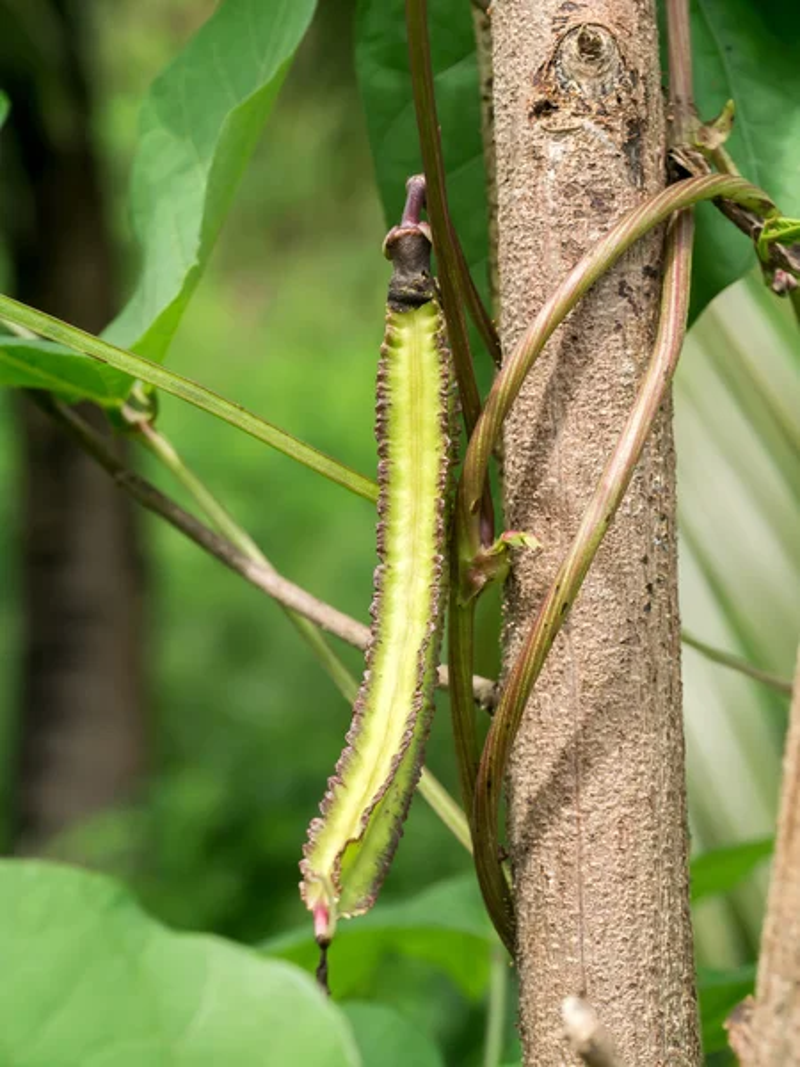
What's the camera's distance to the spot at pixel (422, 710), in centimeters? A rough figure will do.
It's roughly 40 cm from the lens.

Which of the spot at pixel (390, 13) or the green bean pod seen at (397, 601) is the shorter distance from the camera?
That's the green bean pod seen at (397, 601).

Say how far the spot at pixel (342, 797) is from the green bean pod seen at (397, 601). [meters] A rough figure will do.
I get 0.04 m.

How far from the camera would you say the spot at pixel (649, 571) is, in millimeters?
Depth: 435 mm.

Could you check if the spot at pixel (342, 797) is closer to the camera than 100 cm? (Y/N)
Y

